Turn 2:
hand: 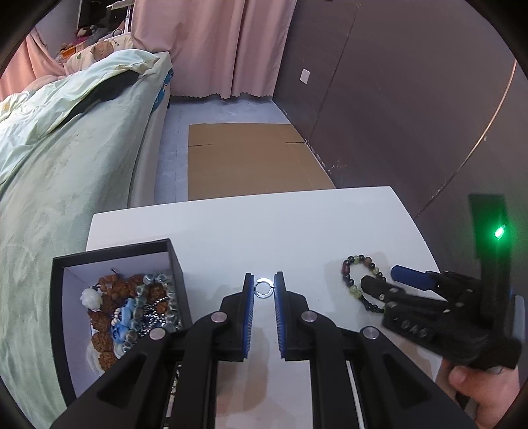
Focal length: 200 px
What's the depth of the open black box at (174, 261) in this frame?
About 12.5 centimetres
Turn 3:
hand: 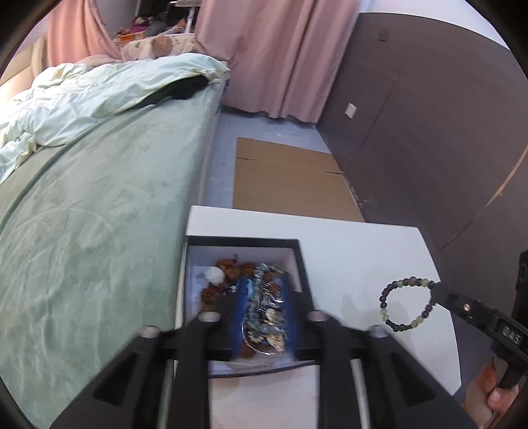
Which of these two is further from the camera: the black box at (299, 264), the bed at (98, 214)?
The bed
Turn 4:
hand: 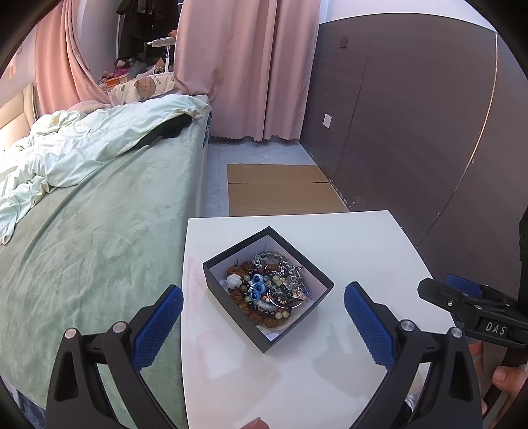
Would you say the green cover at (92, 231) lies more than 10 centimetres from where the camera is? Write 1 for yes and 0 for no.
1
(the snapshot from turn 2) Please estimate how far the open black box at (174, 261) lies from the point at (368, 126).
About 86.9 centimetres
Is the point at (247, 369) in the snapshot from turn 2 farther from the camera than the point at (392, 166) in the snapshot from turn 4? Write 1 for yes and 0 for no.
0
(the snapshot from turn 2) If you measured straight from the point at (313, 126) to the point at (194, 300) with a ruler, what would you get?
About 115.6 centimetres
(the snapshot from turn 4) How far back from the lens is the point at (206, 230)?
About 33.8 centimetres
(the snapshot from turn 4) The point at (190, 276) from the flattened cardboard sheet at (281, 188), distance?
About 103.7 centimetres
